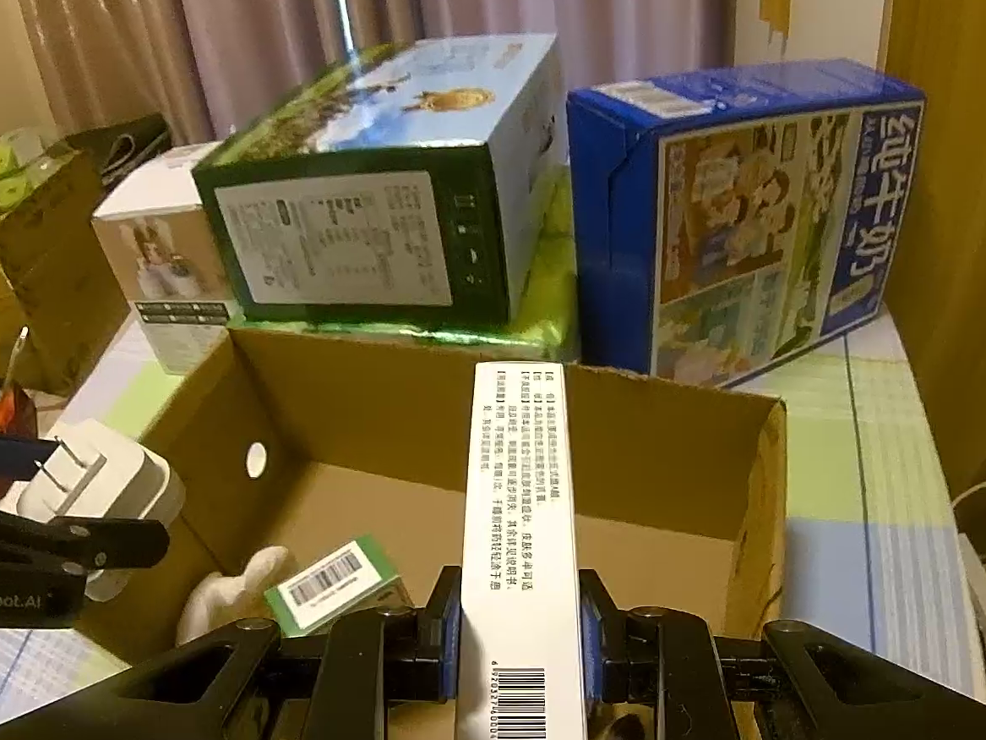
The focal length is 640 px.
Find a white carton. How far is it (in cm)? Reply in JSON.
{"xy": [521, 696], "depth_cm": 10.8}
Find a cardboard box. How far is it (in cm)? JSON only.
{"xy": [742, 200], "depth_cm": 35.8}
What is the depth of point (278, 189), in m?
0.349
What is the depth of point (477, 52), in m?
0.451
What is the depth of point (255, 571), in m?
0.354
